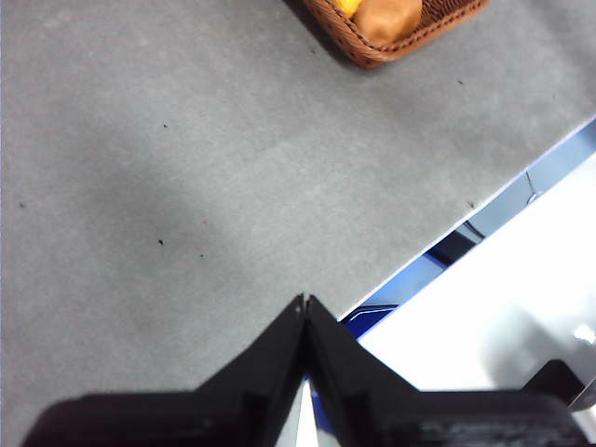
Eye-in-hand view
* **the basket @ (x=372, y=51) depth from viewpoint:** 0.437 m
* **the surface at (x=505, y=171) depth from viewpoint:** 0.467 m
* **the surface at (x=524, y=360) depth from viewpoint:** 0.410 m
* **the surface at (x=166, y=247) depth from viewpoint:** 0.381 m
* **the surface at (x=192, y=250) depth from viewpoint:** 0.384 m
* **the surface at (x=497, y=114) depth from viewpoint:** 0.492 m
